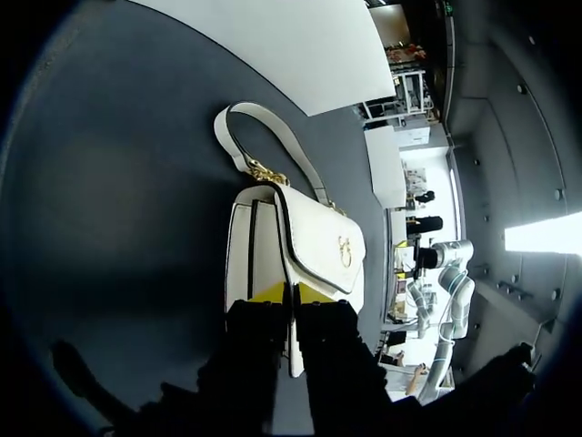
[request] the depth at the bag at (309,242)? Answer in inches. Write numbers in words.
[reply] Five inches
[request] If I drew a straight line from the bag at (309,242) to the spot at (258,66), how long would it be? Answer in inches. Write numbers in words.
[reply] Eight inches
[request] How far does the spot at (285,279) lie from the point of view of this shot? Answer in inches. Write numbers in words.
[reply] Five inches
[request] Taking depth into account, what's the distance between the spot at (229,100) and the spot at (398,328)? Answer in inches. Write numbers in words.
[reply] One hundred two inches
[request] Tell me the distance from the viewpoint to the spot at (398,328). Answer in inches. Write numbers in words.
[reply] Seventy-one inches
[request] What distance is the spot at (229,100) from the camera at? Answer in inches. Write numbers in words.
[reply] Six inches
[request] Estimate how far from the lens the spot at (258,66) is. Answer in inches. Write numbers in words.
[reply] Seven inches
